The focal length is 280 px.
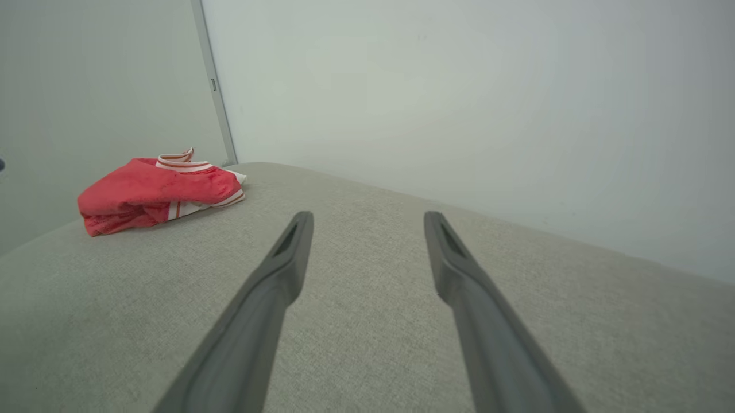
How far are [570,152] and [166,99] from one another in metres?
0.991

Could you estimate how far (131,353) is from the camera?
21.6 centimetres

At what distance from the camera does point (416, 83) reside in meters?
0.545

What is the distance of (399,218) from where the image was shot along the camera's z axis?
1.252 feet

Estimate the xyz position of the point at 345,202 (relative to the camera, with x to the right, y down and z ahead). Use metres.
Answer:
(-0.031, -0.002, 0.425)

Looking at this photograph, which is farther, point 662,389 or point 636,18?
point 636,18

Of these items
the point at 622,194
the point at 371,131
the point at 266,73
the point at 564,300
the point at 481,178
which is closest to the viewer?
the point at 564,300

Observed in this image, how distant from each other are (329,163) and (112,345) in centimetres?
59.6

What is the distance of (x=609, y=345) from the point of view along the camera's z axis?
0.206 m

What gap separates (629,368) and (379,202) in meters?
0.322

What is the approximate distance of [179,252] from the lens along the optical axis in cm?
32.0

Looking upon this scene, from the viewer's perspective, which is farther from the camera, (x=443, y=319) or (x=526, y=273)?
(x=526, y=273)

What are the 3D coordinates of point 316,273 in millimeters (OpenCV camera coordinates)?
(-50, 70, 282)

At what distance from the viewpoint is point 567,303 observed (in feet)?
0.805

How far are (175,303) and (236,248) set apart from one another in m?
0.083

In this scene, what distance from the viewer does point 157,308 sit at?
252mm

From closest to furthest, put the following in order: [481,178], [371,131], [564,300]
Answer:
[564,300] < [481,178] < [371,131]

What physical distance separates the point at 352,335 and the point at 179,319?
0.154 m

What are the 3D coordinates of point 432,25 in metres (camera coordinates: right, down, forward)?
(0.119, -0.318, 0.491)

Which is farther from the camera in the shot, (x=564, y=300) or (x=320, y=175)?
(x=320, y=175)

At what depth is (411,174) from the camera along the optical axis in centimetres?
62.9

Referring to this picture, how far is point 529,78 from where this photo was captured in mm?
440

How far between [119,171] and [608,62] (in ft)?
2.302
